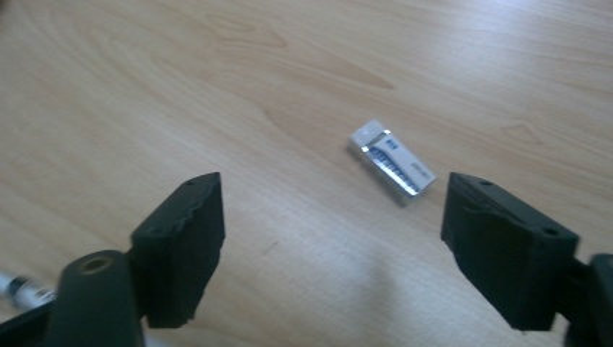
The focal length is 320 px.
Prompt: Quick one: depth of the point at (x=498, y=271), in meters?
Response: 0.07 meters

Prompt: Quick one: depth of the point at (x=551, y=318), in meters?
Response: 0.07 meters

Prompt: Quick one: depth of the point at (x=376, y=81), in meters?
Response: 0.19 meters

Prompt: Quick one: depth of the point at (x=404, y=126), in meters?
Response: 0.17 meters

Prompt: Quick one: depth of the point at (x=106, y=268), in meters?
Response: 0.06 meters

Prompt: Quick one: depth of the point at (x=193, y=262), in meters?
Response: 0.07 meters

